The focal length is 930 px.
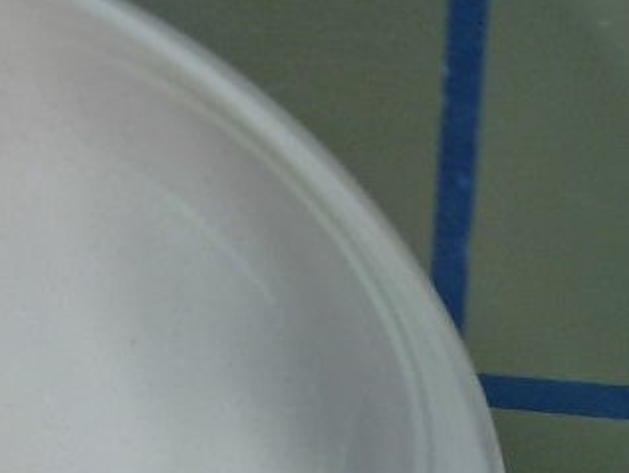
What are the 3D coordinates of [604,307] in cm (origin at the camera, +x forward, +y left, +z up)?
(24.6, -7.9, -1.9)

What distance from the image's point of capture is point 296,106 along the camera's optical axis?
0.822ft

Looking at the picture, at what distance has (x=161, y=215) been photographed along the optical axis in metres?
0.191

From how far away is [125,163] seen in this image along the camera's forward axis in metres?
0.187

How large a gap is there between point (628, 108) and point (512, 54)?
0.032 meters

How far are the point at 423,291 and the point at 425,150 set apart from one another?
0.275 feet

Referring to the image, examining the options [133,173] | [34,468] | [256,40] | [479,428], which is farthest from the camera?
[256,40]

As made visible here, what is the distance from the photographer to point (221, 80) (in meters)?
0.169

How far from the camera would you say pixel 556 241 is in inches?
9.57

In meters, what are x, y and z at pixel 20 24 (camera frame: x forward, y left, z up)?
(0.173, 0.052, 0.038)

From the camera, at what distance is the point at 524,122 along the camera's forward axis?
9.24 inches

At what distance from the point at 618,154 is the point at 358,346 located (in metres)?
0.093

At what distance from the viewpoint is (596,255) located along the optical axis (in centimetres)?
24.1

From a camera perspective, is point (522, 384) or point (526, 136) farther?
point (522, 384)

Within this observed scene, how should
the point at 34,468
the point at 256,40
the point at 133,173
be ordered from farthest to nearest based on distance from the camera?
the point at 256,40 → the point at 34,468 → the point at 133,173

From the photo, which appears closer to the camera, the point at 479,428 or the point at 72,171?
the point at 479,428

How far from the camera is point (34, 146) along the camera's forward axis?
0.623ft

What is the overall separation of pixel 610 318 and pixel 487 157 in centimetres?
5.6

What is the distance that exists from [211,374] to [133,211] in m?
0.039

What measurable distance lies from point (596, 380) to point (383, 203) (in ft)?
0.255

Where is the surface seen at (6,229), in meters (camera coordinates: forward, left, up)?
(0.201, 0.063, 0.001)

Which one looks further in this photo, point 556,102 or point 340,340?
point 556,102

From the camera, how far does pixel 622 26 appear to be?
0.219m
